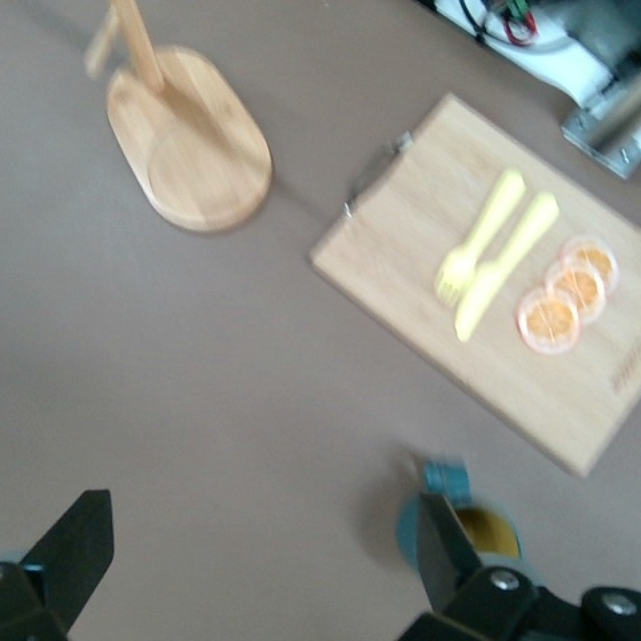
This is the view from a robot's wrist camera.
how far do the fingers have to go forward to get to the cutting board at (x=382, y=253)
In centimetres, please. Estimated 36.2cm.
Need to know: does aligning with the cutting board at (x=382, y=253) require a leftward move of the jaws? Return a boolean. False
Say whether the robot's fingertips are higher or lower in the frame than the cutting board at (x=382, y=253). In the frame, the robot's fingertips appear lower than the cutting board at (x=382, y=253).
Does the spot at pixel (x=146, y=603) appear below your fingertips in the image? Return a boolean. True.
